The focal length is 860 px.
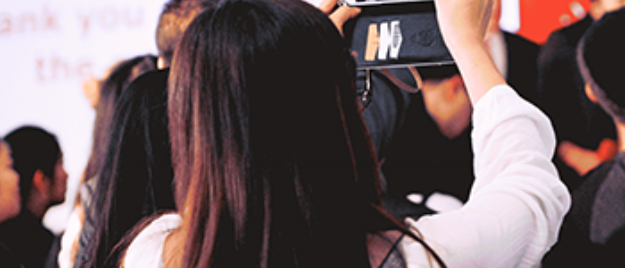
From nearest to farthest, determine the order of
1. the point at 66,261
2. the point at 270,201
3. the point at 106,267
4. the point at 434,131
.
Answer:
the point at 270,201 → the point at 106,267 → the point at 66,261 → the point at 434,131

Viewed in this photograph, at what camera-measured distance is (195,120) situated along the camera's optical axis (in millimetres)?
952

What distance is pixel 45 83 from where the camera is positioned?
3246mm

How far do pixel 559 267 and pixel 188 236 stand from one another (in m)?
1.46

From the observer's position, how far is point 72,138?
3223mm

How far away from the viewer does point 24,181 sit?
3.21 meters

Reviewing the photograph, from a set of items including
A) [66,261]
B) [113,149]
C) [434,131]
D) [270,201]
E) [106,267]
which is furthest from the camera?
[434,131]

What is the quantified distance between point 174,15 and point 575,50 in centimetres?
129

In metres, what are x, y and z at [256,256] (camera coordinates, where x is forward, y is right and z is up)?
(0.92, -0.06, -0.13)

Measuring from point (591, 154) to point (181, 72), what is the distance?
1.99 metres

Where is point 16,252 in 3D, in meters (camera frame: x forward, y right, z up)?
(3.20, -1.05, -0.42)

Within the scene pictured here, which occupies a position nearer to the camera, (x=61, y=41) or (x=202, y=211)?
(x=202, y=211)

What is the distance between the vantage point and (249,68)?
929mm

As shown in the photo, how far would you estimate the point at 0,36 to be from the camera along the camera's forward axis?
328cm

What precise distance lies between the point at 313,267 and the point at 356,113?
18 cm

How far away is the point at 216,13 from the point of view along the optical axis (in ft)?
3.16

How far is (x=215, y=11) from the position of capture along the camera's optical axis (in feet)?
3.17

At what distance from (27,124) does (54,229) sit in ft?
1.32

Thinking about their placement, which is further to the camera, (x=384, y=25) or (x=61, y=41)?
(x=61, y=41)

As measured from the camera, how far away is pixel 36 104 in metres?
3.24

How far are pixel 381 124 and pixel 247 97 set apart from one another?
4.18 ft

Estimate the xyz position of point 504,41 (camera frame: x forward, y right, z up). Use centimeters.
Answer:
(276, 63, 30)
